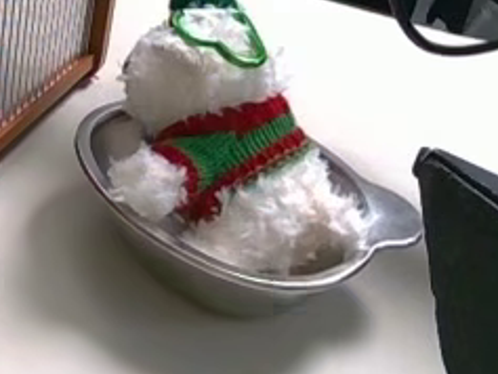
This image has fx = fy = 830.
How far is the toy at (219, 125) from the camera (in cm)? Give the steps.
Real size ≈ 8.3 cm
Edge pixels: (111, 182), (283, 93)
Apparent size = √((283 - 111)² + (182 - 93)²) = 194 px
Depth = focal length · real size / apparent size = 830 · 8.3 / 194 = 35.5 cm
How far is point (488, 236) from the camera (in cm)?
9.0
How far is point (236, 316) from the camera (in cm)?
33.7
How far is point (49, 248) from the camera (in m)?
0.356
